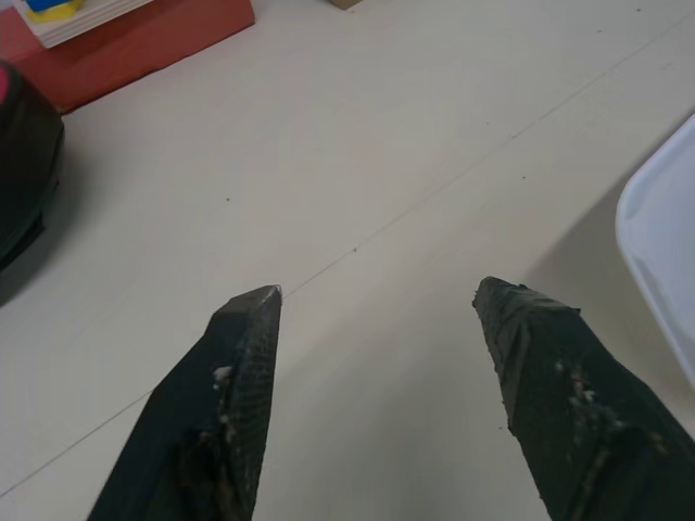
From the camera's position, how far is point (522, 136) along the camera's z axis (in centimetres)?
25.0

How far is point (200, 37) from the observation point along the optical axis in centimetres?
37.6

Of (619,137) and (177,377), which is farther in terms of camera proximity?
(619,137)

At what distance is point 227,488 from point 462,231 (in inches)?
7.04

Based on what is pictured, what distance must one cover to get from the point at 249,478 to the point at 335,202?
19.0cm

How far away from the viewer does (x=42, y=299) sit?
0.24 meters

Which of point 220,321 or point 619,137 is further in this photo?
point 619,137

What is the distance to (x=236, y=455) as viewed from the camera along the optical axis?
0.06 m

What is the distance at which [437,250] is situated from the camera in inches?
8.41

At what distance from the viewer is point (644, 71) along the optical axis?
0.869 feet

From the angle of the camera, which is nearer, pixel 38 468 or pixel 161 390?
pixel 161 390

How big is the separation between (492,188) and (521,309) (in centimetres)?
16.5

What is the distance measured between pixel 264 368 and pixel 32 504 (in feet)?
0.57

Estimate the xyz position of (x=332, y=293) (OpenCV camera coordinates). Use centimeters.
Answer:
(-0.7, 1.5, 20.9)

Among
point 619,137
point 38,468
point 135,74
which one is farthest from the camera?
point 135,74

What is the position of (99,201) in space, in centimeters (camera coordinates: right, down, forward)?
(-16.7, -4.2, 28.6)

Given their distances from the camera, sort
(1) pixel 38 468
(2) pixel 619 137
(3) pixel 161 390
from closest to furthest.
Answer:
(3) pixel 161 390, (1) pixel 38 468, (2) pixel 619 137

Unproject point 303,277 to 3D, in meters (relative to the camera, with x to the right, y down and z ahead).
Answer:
(-0.023, 0.007, 0.220)

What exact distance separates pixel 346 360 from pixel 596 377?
0.12m

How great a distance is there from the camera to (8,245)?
0.24m

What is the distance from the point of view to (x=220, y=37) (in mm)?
383

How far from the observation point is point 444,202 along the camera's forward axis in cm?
23.2

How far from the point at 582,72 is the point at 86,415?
1.129 feet
